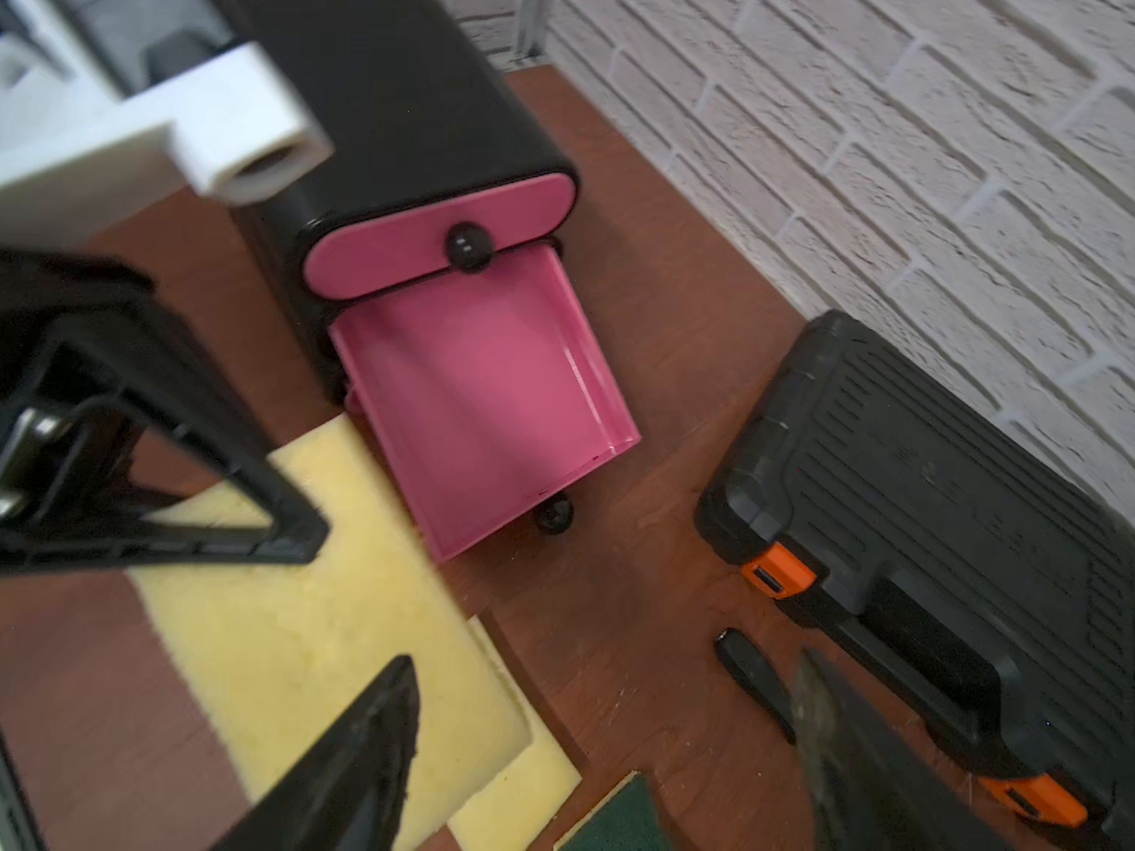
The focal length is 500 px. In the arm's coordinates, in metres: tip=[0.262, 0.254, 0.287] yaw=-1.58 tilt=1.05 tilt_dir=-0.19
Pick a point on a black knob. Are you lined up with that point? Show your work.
Black knob: at (467, 239)
Where the gripper would land if lowered straight down: (481, 719)
Gap right in the picture ≈ -0.053 m
Gap up in the picture ≈ 0.228 m
Picture right, in the arm's axes = (cos(yaw), sin(yaw)) = (cos(-1.58), sin(-1.58)) = (-0.009, -1.000)
Picture up, in the arm's axes = (-sin(yaw), cos(yaw)) = (1.000, -0.009)
Move = gap right × picture right + gap up × picture up = -0.053 × (-0.009, -1.000) + 0.228 × (1.000, -0.009) = (0.228, 0.051) m
Target = tip + move = (0.262, 0.254) + (0.228, 0.051) = (0.490, 0.305) m
Distance to move = √(0.228² + 0.051²) = 0.234 m
Lined up (within 0.02 m)? 0.234 ≥ 0.02, so no
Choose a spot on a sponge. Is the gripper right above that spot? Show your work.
Sponge: at (279, 638)
Where the gripper would land if lowered straight down: (481, 719)
Gap right in the picture ≈ -0.073 m
Gap up in the picture ≈ 0.011 m
Picture right, in the arm's axes = (cos(yaw), sin(yaw)) = (cos(-1.58), sin(-1.58)) = (-0.009, -1.000)
Picture up, in the arm's axes = (-sin(yaw), cos(yaw)) = (1.000, -0.009)
Move = gap right × picture right + gap up × picture up = -0.073 × (-0.009, -1.000) + 0.011 × (1.000, -0.009) = (0.012, 0.073) m
Target = tip + move = (0.262, 0.254) + (0.012, 0.073) = (0.274, 0.327) m
Distance to move = √(0.012² + 0.073²) = 0.074 m
Lined up (within 0.02 m)? 0.074 ≥ 0.02, so no
